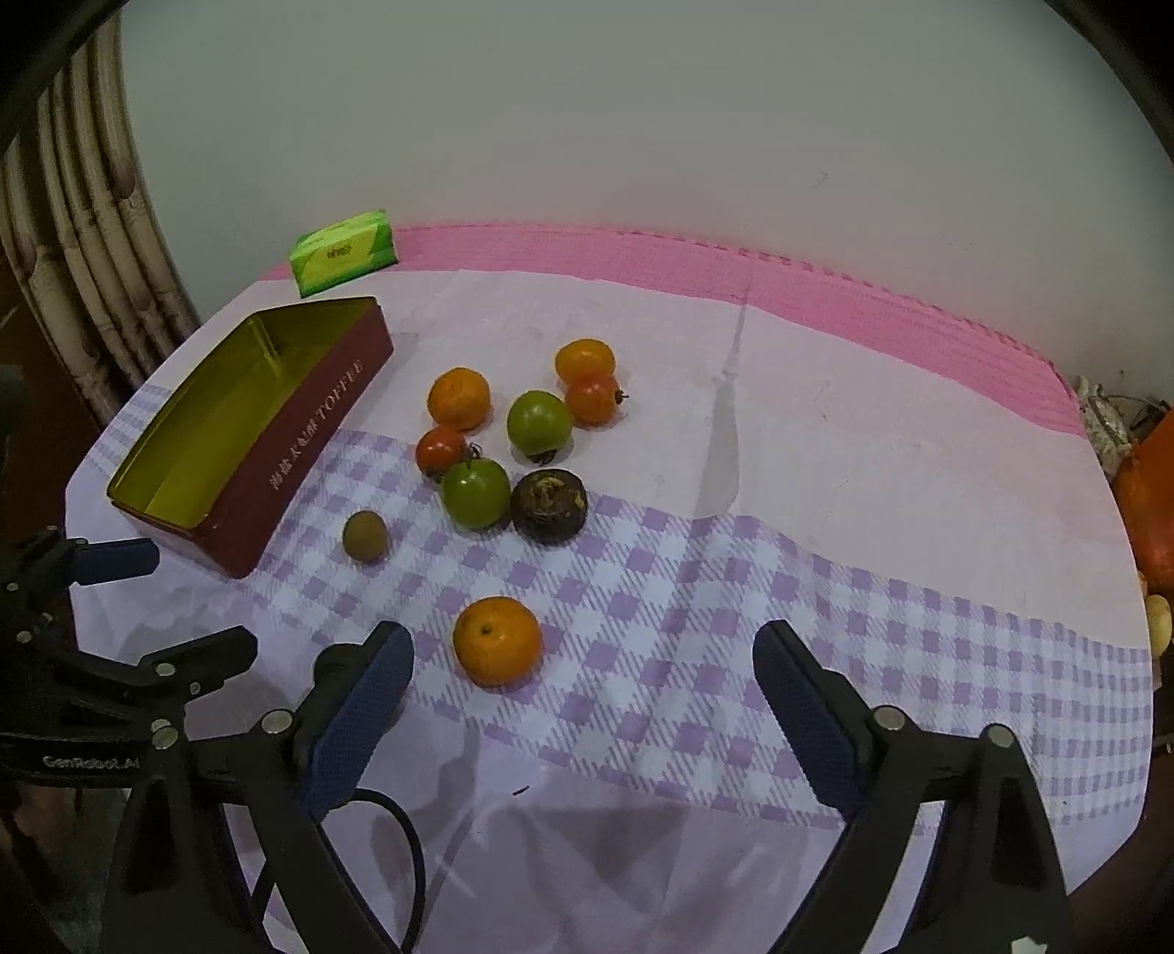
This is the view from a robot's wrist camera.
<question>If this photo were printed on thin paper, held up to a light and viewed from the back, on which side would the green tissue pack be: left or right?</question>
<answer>Right.</answer>
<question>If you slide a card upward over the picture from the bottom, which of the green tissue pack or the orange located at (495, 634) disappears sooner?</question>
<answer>The orange.</answer>
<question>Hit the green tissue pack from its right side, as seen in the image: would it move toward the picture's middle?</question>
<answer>No.</answer>
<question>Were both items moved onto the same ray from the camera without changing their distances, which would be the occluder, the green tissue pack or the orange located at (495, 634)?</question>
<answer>The orange.</answer>
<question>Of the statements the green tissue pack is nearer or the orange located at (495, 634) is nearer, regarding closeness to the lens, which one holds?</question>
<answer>The orange is nearer.</answer>
